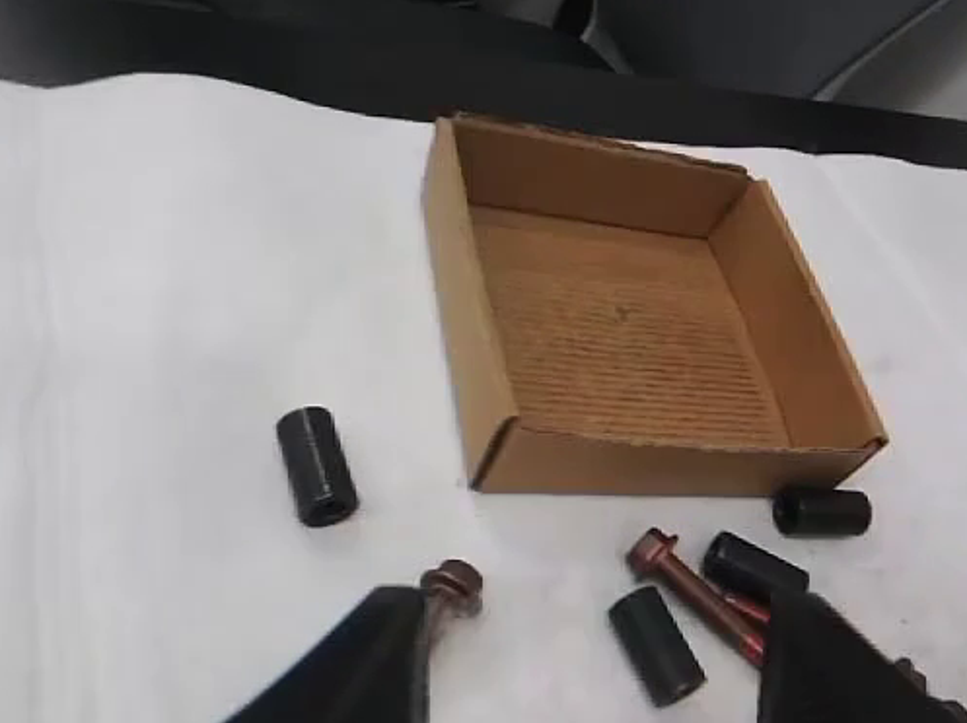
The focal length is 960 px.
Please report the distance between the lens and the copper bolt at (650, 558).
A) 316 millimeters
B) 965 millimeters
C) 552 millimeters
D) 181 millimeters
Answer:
A
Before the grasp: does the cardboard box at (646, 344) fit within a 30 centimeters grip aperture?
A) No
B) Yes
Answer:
B
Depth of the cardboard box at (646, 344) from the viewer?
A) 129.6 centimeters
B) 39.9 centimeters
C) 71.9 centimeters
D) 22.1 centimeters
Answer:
B
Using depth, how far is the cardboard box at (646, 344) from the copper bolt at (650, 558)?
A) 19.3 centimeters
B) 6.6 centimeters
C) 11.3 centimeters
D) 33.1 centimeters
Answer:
C
